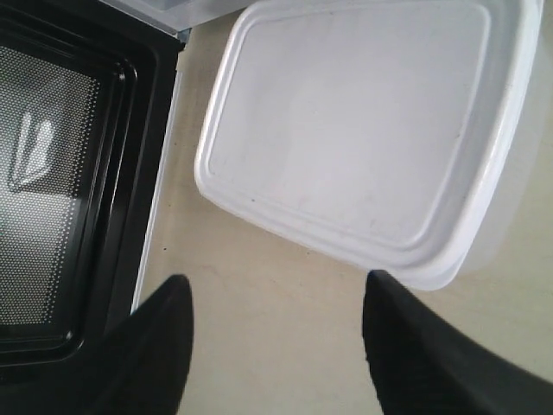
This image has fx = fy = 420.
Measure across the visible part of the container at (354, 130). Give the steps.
True span ≈ 20.3 cm
Edges: (216, 79), (534, 159)
Span in pixels = √((534 - 216)² + (159 - 79)²) = 328 px
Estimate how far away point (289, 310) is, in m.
0.293
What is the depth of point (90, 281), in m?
0.378
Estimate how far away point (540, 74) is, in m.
0.210
